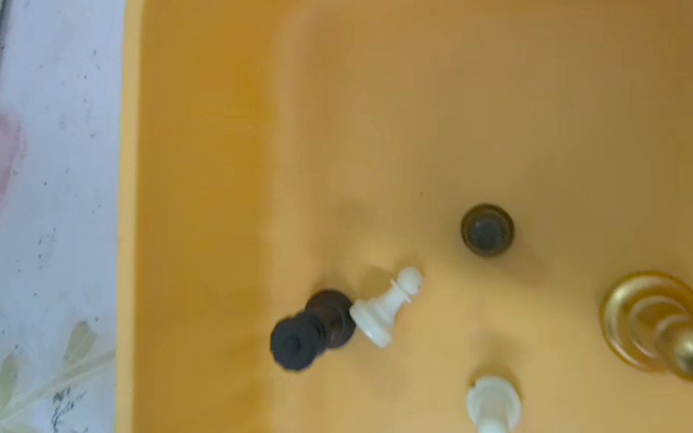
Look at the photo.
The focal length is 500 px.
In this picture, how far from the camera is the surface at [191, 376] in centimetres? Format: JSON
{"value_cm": 14.0}
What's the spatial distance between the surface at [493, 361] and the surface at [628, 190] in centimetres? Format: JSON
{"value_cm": 6.2}
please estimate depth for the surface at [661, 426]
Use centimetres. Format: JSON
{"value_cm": 14.4}
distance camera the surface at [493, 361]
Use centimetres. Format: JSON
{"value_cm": 15.7}
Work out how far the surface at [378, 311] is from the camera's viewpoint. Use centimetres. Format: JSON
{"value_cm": 15.7}
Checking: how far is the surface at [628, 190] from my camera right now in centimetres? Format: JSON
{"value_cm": 14.5}
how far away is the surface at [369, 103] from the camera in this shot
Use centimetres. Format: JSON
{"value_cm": 16.6}
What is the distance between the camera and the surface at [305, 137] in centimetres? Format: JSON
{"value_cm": 17.2}
